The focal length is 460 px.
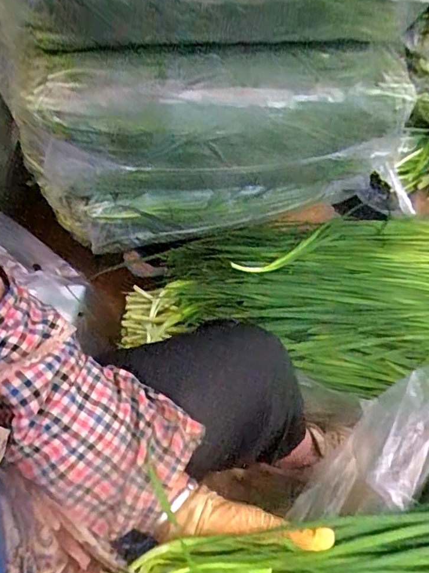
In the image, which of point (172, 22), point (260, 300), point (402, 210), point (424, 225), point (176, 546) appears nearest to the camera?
point (176, 546)

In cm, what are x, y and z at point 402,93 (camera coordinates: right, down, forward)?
(28.6, -29.4, 70.5)

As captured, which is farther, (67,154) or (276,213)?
(276,213)

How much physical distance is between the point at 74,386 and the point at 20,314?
6.9 centimetres

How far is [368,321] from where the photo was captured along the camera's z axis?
70.8 centimetres

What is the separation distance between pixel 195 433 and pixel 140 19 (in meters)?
0.493

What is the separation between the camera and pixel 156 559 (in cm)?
33.0

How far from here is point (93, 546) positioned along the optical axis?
0.390 meters

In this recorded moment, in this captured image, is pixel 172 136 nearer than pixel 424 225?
Yes

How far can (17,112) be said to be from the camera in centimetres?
61.5

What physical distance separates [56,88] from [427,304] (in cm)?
61.4

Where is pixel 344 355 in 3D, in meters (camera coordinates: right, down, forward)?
(0.193, 0.102, 0.683)

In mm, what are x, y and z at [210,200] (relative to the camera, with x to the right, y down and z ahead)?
(-7, -144, 775)

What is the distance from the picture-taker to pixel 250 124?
646 mm

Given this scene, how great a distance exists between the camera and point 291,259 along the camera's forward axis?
0.768 m

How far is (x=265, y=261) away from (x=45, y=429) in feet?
1.667

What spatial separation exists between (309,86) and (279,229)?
0.261 meters

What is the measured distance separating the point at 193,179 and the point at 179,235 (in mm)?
165

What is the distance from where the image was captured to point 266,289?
0.736 metres

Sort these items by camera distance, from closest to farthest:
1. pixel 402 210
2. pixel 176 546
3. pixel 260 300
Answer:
pixel 176 546 → pixel 260 300 → pixel 402 210

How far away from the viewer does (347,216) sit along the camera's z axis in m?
0.832

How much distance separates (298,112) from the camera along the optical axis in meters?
0.644

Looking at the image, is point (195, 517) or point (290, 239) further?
point (290, 239)
